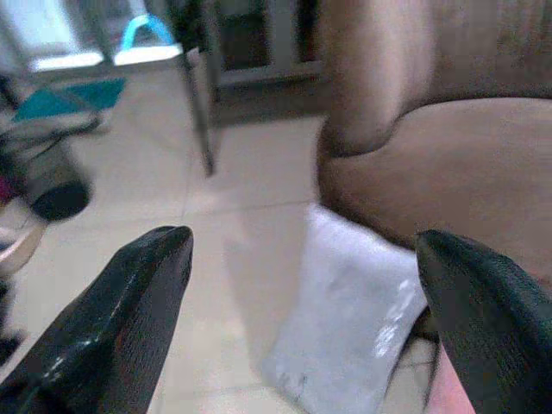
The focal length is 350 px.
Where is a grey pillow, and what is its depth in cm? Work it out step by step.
Location: (354, 319)
Opposite edges: (297, 304), (406, 336)
Size in pixels = √((406 − 297)² + (336 − 304)²) = 114 px
Physical size ≈ 19.6 cm
Depth = focal length × physical size / size in pixels = 350 × 19.6 / 114 = 60.2 cm
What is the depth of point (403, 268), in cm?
55.4
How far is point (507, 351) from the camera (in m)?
0.064
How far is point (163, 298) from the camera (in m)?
0.080
